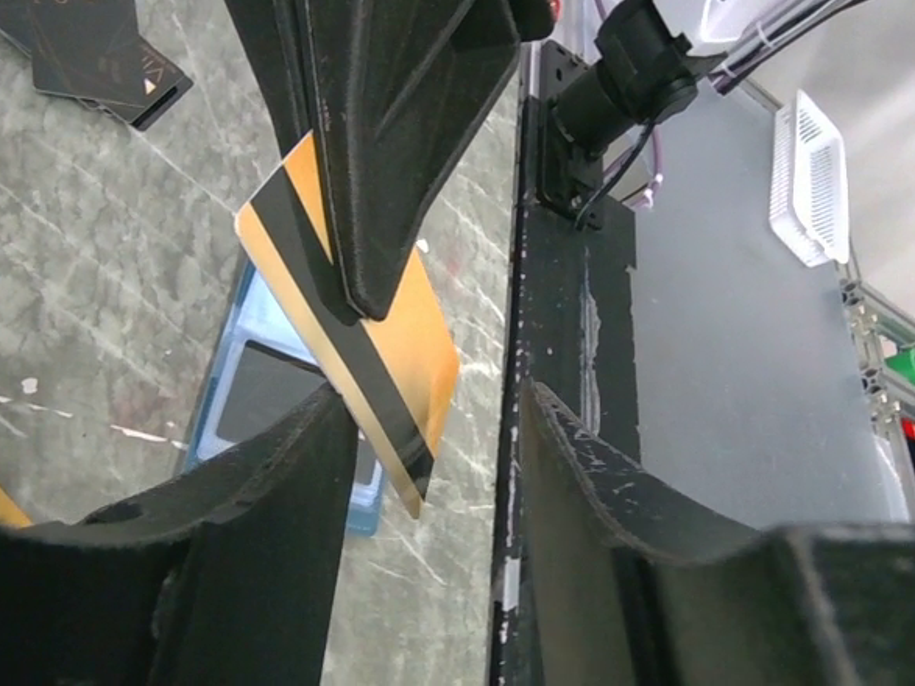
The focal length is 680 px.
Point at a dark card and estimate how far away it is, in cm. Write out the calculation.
Pixel: (81, 3)
Edge pixels: (34, 34), (136, 29)
Apparent span = √((136 - 34)² + (34 - 29)²) = 102 px
Actual span ≈ 5.2 cm
Depth = focal length × actual span / apparent span = 680 × 5.2 / 102 = 34.7 cm
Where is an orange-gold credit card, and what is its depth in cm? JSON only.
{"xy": [388, 362], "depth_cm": 15.4}
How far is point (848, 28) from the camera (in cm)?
100.5
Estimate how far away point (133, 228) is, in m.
0.346
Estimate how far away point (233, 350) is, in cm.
33.9
